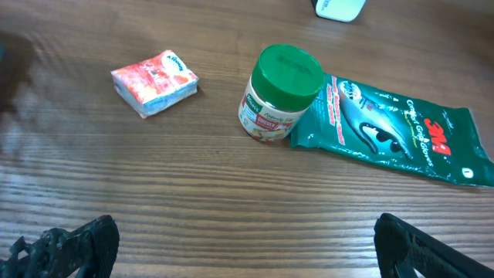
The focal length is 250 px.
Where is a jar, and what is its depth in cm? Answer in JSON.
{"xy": [283, 88], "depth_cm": 21.6}
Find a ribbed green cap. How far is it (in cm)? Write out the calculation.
Position in the image: (287, 73)
Edges: (257, 62), (318, 93)
Size in pixels = sqrt((318 - 257)^2 + (93 - 62)^2) = 68 px
True size ≈ 6.1 cm
Distance from the camera = focal length * true size / size in pixels = 250 * 6.1 / 68 = 22.4 cm
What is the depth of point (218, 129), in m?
0.277
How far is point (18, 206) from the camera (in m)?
0.193
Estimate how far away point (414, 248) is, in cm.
7.2
